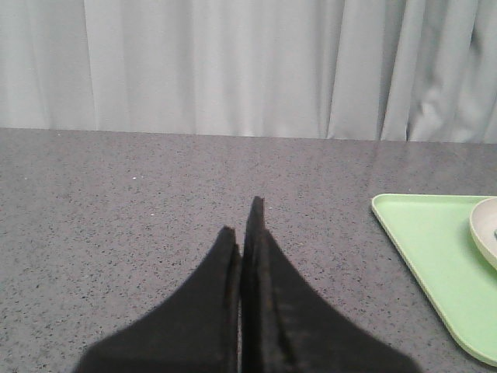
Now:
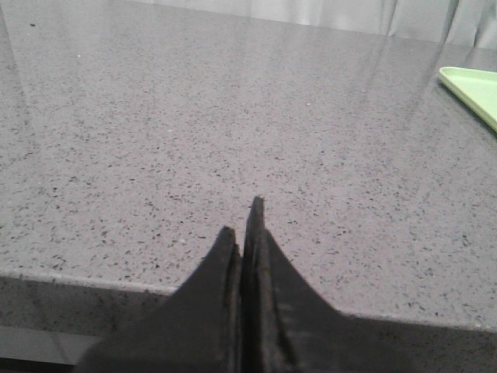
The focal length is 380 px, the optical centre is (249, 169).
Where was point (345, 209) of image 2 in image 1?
out of view
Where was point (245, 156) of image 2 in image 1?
out of view
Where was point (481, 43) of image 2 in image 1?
[412, 138]
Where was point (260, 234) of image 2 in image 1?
on the gripper
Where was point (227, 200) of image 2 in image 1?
out of view
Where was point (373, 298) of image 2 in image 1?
out of view
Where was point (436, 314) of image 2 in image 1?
out of view
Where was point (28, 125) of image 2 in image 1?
out of view
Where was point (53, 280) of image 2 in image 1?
out of view
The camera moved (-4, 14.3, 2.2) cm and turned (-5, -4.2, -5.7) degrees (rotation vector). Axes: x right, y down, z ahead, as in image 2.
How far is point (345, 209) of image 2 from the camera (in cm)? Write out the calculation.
Same point in image 1: out of view, so can't triangulate
Depth ≈ 23.6 cm
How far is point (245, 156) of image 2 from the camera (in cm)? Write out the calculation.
Same point in image 1: out of view, so can't triangulate
Depth ≈ 27.7 cm
